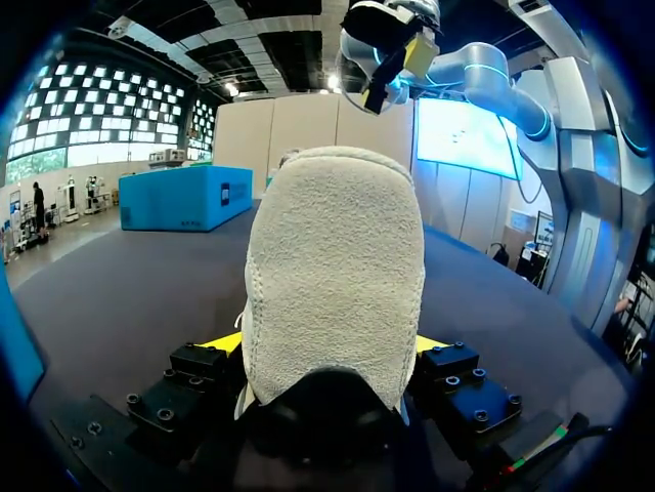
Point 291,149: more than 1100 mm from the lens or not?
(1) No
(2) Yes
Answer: (2)
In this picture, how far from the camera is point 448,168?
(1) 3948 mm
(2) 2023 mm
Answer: (2)
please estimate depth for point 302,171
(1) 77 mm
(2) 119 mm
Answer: (1)
